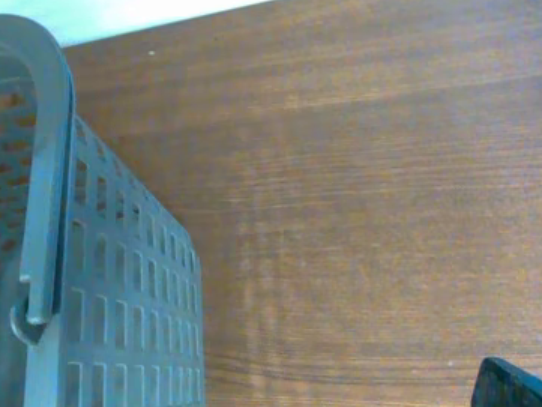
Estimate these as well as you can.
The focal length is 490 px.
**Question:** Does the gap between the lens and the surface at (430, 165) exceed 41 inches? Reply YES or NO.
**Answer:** NO

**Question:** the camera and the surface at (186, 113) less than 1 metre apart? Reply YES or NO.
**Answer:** YES

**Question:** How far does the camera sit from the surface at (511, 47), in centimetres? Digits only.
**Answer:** 47.5

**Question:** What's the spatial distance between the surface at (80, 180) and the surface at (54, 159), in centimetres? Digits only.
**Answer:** 5.5

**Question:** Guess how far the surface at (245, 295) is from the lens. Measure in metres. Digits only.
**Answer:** 0.469

